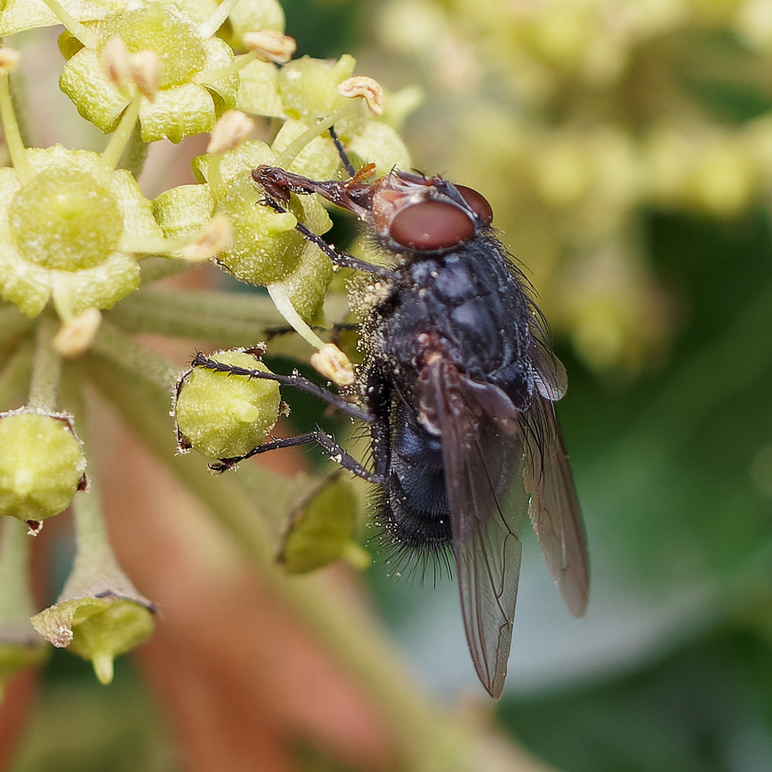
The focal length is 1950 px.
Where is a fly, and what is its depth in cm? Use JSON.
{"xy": [450, 397], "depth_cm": 4.5}
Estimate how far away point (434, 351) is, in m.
0.045
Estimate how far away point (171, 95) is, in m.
0.042
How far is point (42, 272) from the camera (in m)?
0.041
